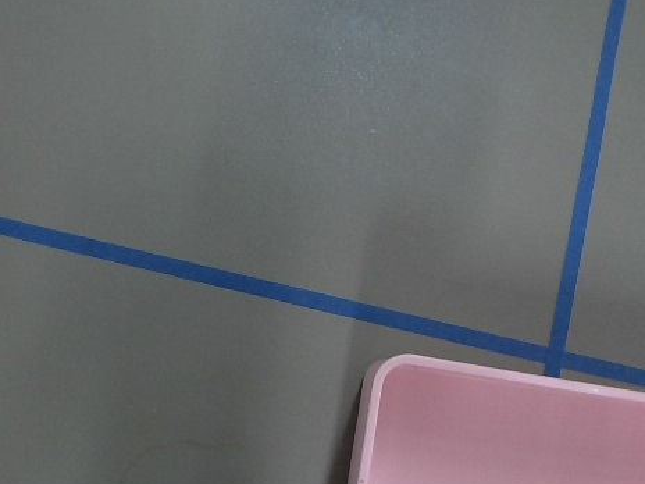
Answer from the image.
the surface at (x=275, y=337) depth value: 38 centimetres
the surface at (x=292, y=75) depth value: 39 centimetres
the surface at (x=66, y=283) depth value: 38 centimetres
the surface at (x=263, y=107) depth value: 39 centimetres
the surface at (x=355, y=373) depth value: 38 centimetres
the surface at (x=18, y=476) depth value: 37 centimetres
